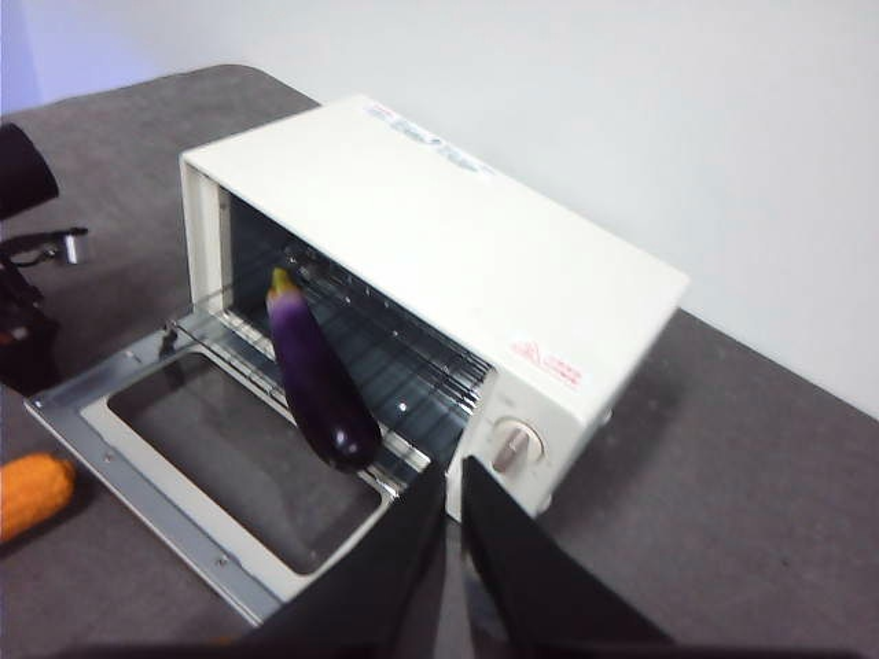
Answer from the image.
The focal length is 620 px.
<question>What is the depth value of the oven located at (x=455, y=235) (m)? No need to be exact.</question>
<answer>About 0.47 m from the camera.</answer>
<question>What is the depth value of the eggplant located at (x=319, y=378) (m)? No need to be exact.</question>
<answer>About 0.45 m from the camera.</answer>
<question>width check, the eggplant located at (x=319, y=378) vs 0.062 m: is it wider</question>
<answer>No.</answer>
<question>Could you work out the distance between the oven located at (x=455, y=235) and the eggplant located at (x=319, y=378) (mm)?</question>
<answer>Roughly 147 mm.</answer>
